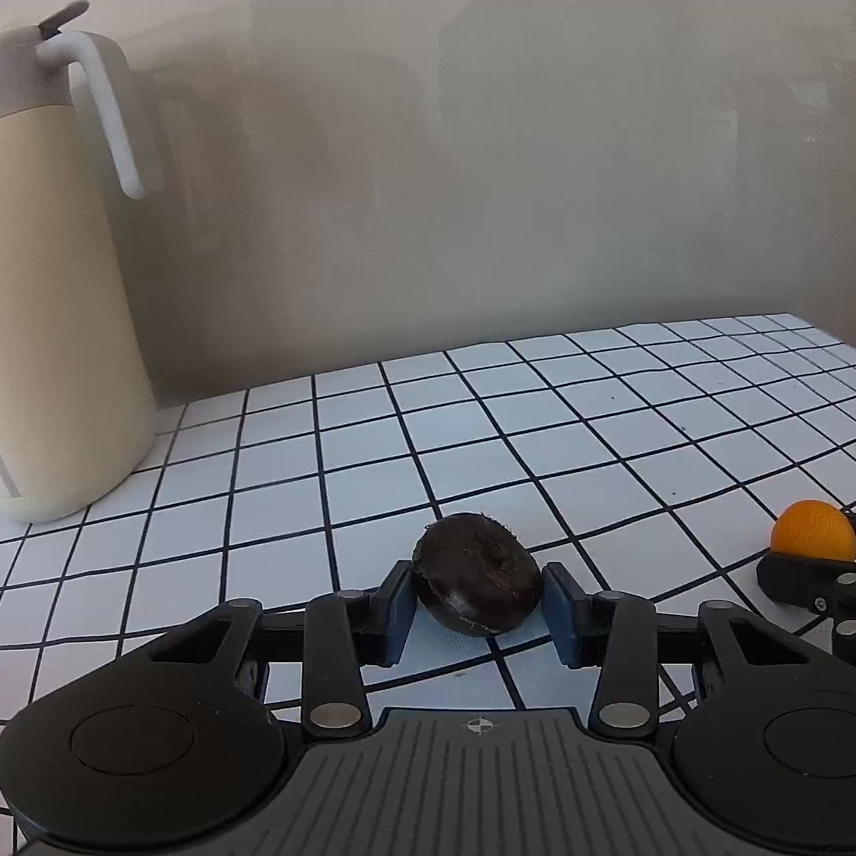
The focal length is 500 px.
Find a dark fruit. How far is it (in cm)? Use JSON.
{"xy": [475, 575], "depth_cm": 13.5}
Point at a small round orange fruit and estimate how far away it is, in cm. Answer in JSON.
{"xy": [811, 527], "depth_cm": 14.9}
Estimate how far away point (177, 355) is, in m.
0.296
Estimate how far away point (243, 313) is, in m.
0.299
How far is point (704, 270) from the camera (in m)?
0.395
